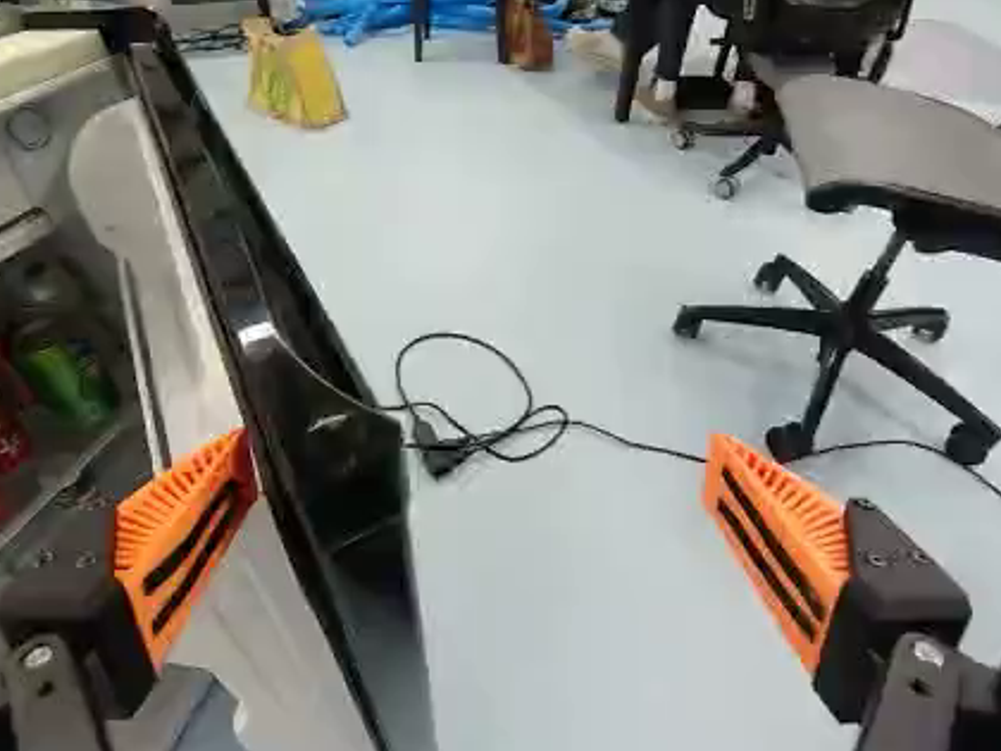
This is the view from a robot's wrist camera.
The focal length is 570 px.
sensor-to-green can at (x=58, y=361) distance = 58.6 cm
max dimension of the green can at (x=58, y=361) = 13.0 cm
